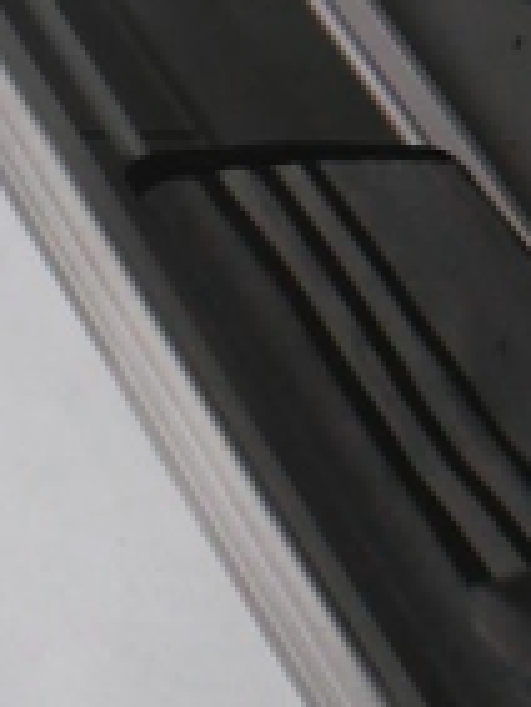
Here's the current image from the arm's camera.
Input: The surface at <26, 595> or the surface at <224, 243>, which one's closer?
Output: The surface at <26, 595>.
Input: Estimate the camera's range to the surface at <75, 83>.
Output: 0.48 m.
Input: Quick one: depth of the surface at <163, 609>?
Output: 0.33 m.
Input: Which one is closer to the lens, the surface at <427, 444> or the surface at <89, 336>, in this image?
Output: The surface at <89, 336>.
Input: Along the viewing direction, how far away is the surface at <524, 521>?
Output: 0.51 m.
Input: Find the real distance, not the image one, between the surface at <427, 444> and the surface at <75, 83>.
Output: 0.18 m.
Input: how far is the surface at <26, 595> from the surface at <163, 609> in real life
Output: 0.03 m.
